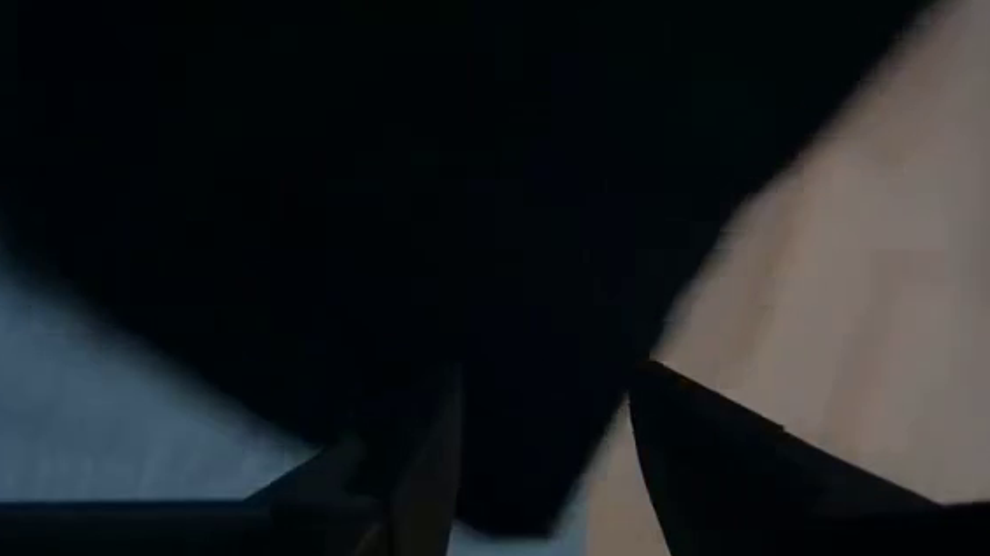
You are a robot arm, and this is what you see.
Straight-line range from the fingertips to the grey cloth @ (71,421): 0.183 m.
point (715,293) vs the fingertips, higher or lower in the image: Higher.
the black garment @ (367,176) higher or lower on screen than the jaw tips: Higher.
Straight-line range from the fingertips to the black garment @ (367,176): 0.144 m.
